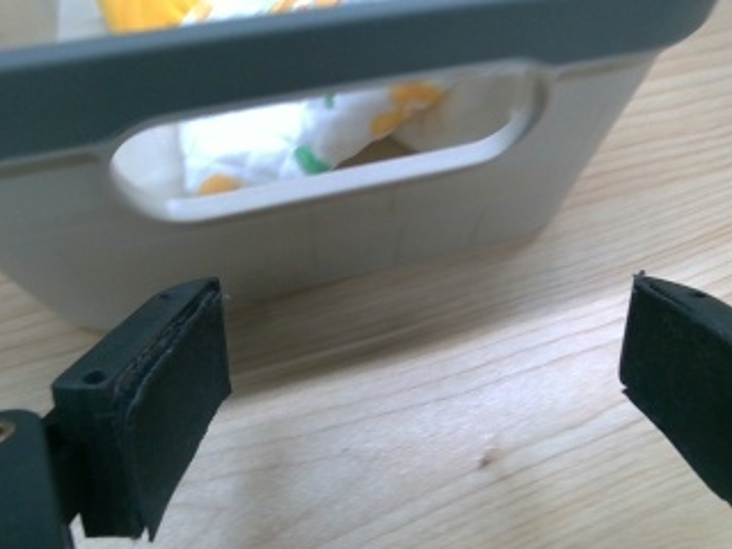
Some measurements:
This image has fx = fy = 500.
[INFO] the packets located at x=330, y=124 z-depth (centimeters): 14
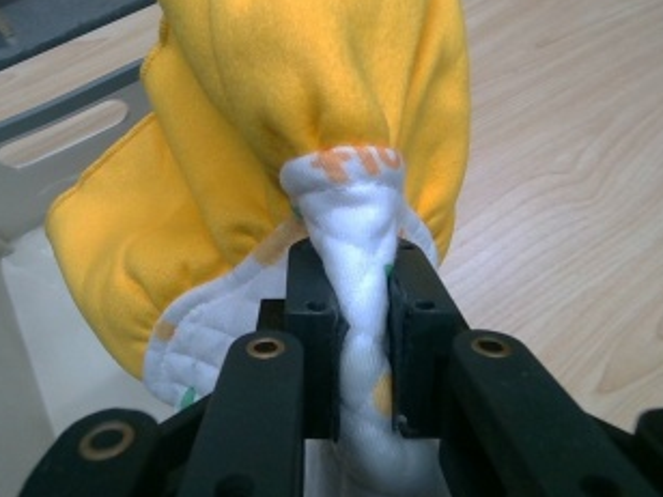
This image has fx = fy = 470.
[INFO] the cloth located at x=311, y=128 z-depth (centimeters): 8
